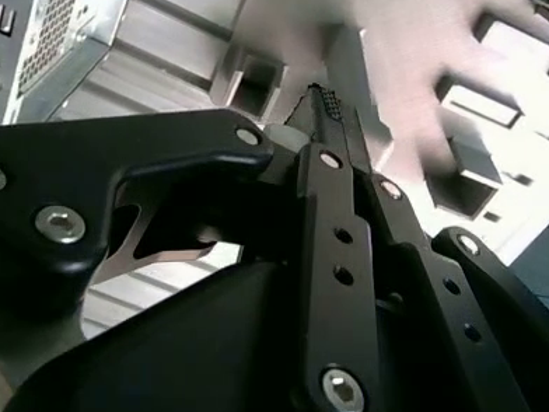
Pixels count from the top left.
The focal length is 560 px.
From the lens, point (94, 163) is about 3.5 inches away.
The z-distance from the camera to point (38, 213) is 3.0 inches.
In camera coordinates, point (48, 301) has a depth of 3.0 inches.
